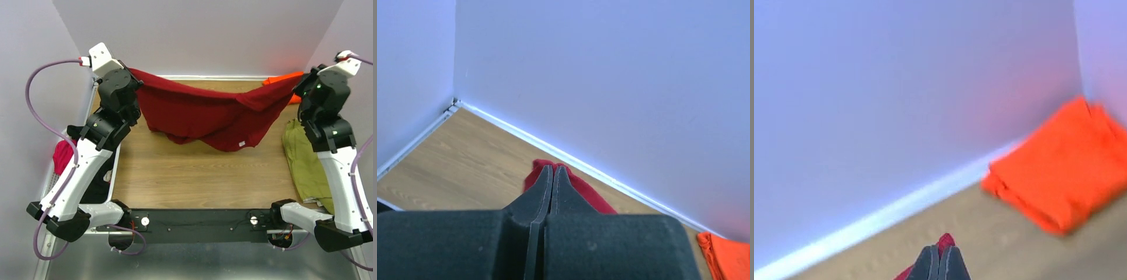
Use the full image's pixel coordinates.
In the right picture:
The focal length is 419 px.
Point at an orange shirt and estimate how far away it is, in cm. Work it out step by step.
Position in the image: (1068, 162)
Edges: (1018, 210), (1123, 126)
Size in pixels = √((1123 − 1018)² + (210 − 126)²) = 134 px
Physical size ≈ 21.3 cm
Distance = focal length × physical size ÷ size in pixels = 419 × 21.3 ÷ 134 = 66.6 cm
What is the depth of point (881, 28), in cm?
54.1
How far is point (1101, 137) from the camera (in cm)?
66.9
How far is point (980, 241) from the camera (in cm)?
67.1
